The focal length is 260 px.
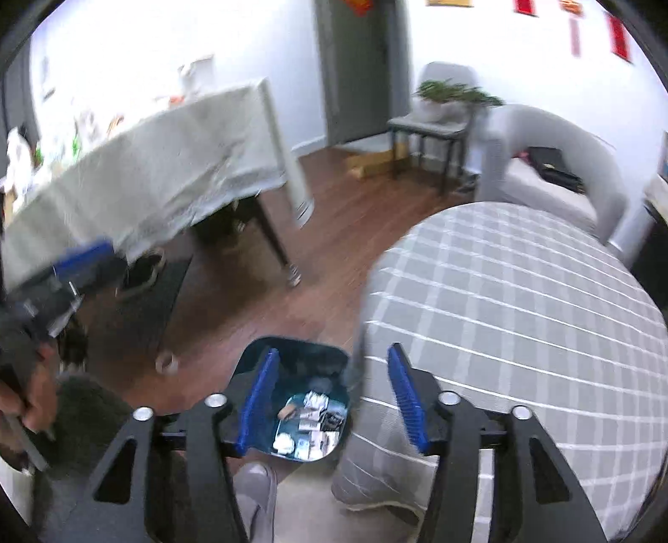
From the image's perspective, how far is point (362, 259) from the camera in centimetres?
105.5

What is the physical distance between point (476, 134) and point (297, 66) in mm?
1468

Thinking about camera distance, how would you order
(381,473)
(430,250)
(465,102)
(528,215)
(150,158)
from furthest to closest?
(465,102) → (150,158) → (528,215) → (430,250) → (381,473)

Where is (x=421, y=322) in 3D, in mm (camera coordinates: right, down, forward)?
(75, 43, 209)

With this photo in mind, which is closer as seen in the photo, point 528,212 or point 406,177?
point 528,212

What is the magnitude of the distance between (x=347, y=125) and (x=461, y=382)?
2569mm

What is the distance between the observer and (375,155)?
5.660 ft

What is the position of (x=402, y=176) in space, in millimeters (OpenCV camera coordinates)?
(465, -647, 1642)

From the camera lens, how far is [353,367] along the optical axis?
0.30m

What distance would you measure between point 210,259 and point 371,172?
1.14m

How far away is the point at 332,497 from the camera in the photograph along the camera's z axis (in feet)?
1.46

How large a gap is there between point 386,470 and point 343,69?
262.9 centimetres

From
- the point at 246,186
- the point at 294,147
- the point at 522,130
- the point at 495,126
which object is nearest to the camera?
the point at 246,186

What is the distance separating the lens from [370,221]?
1.26 metres

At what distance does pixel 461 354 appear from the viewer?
183mm

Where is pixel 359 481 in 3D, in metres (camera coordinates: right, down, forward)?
(0.022, 0.178, 0.166)

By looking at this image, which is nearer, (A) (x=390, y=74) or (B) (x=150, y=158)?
(B) (x=150, y=158)

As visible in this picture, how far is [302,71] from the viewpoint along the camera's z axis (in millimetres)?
1675

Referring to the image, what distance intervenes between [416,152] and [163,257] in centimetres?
179.0

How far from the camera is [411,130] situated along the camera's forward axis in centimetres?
119.0

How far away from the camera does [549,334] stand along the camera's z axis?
0.18 metres

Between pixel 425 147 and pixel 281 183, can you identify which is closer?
pixel 281 183

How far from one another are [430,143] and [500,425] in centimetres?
190.8
